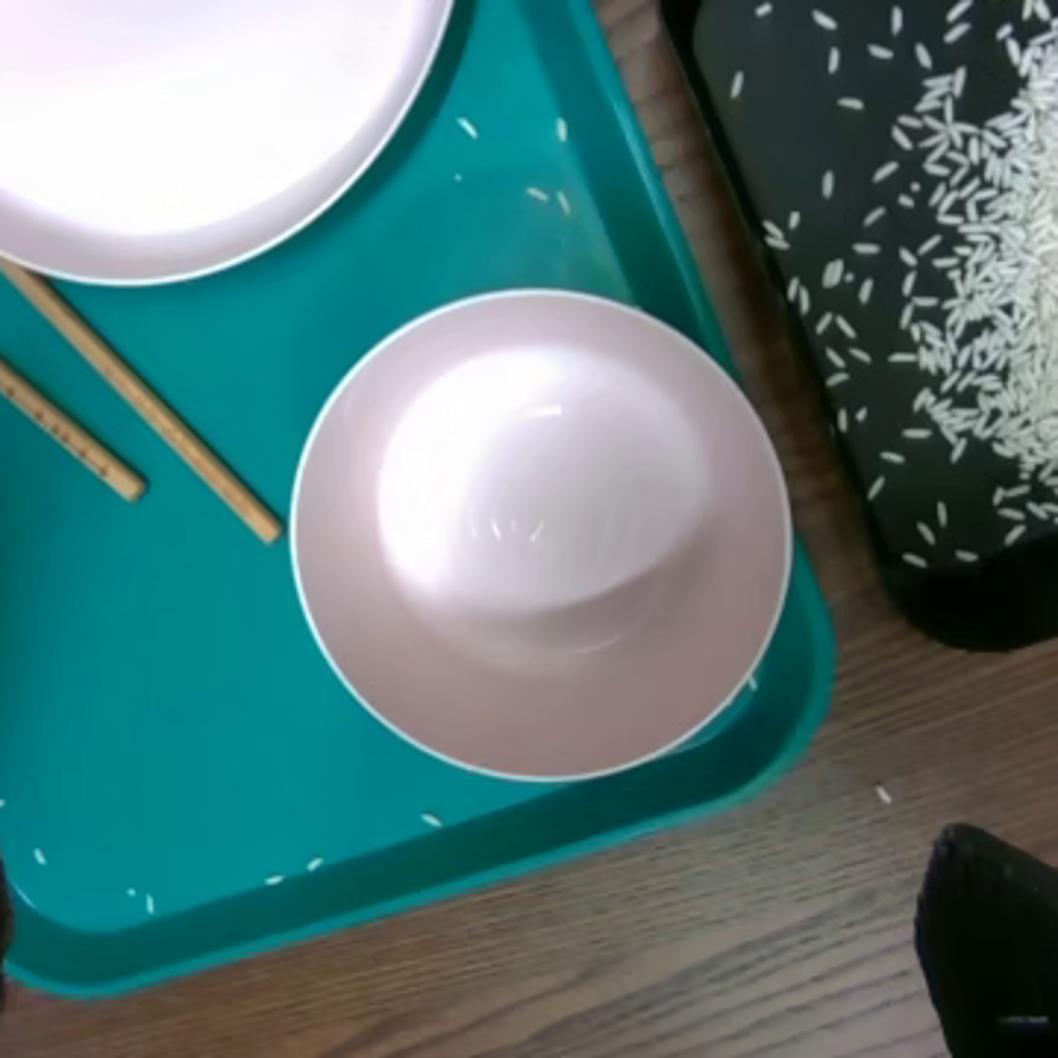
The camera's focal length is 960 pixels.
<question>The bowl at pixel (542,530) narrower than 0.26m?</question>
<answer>yes</answer>
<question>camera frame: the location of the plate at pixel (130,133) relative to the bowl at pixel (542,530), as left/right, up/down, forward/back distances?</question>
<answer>left 0.119m, then up 0.115m, then back 0.000m</answer>
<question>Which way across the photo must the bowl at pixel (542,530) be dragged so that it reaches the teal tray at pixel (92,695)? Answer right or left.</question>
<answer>left</answer>
